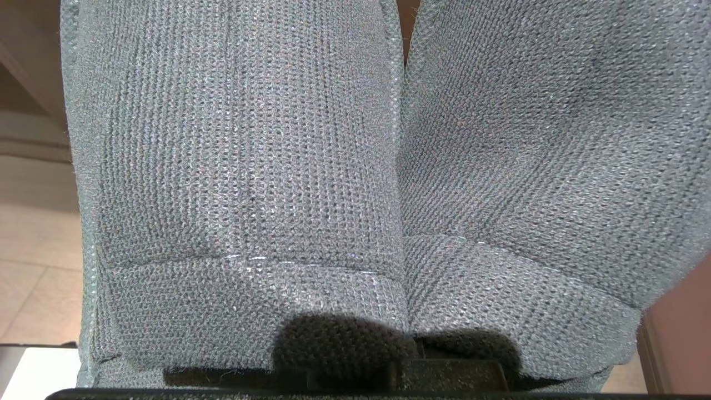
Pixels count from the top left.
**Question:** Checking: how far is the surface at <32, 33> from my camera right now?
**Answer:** roughly 62.4 cm

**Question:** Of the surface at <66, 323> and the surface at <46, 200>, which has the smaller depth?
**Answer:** the surface at <66, 323>

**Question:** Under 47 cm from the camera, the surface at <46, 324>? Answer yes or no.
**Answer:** no

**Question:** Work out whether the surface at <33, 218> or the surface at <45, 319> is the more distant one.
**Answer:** the surface at <33, 218>

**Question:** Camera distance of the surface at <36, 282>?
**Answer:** roughly 70.1 cm

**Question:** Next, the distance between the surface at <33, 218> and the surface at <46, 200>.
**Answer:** roughly 4.6 cm

